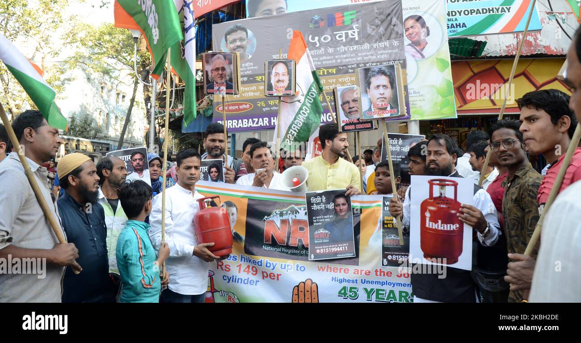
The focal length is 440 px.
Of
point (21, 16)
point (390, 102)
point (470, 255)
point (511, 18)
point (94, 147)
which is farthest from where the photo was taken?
point (94, 147)

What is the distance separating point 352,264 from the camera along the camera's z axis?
13.0 feet

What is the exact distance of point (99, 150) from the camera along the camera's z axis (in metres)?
30.8

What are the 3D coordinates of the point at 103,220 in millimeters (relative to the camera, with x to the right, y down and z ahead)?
(-1547, 402, 3600)

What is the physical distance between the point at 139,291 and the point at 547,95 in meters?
3.04

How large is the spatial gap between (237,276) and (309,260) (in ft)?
2.37

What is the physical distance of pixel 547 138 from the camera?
2684 millimetres

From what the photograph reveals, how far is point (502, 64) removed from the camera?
436 inches

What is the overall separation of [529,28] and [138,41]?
14017 millimetres

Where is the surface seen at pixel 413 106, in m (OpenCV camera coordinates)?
(2.77, -1.47, 9.81)

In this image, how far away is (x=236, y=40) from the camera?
11.2 meters

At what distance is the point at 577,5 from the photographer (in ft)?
12.2

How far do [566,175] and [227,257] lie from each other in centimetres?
280

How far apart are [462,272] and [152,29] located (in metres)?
3.37

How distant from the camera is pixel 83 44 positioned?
2178 centimetres

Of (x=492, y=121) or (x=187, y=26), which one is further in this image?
(x=492, y=121)

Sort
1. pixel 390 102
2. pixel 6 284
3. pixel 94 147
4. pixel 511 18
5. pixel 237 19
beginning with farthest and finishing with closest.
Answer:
pixel 94 147
pixel 237 19
pixel 511 18
pixel 390 102
pixel 6 284

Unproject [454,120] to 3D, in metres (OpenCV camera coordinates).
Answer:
(4.48, -1.39, 11.89)

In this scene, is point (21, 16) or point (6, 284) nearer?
point (6, 284)

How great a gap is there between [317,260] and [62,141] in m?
2.37

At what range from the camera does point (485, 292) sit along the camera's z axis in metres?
3.30

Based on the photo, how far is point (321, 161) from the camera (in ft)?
16.9
